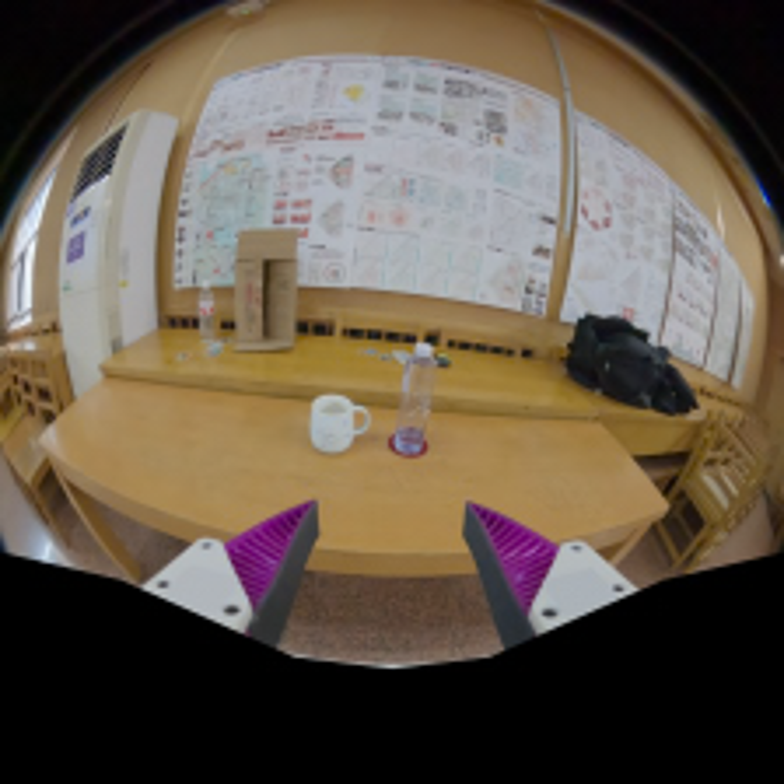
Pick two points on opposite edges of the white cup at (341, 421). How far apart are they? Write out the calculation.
Real size ~ 11.0 cm
Endpoints: (341, 397), (341, 449)
Size in the image = 449 - 397 = 52 px
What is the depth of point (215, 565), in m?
0.079
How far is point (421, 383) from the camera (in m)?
0.576
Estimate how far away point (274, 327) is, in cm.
103.8
